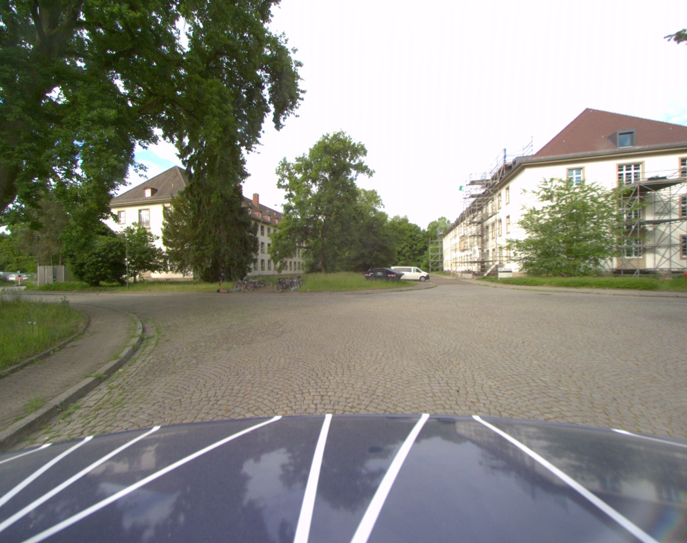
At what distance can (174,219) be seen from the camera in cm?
2847

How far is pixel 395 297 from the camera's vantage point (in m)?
16.0

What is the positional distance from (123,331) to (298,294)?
13.1 metres

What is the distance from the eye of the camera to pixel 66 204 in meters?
7.09

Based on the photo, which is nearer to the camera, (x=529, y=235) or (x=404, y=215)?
(x=529, y=235)

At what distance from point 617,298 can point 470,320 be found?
1074 centimetres

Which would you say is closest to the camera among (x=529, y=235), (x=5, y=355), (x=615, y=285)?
(x=5, y=355)

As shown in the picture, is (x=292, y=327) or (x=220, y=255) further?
(x=220, y=255)

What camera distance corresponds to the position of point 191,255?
85.0ft

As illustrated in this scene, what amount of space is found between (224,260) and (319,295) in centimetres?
1221

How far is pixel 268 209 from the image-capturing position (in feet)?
243

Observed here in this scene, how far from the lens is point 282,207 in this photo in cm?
4159

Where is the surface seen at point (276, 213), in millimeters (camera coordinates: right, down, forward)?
(-18231, -15535, 75830)

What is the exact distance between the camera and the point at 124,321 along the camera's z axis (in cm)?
1000

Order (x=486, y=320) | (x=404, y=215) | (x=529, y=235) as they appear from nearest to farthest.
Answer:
(x=486, y=320)
(x=529, y=235)
(x=404, y=215)

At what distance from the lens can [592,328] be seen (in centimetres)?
776

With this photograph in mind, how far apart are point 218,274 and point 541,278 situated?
30.5m

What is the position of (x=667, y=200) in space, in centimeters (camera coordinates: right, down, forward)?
(2903, -636, 2741)

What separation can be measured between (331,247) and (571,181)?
87.2ft

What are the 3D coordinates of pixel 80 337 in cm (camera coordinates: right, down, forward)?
(-698, 176, 723)

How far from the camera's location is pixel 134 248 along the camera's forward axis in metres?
27.4

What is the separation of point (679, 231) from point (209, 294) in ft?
136
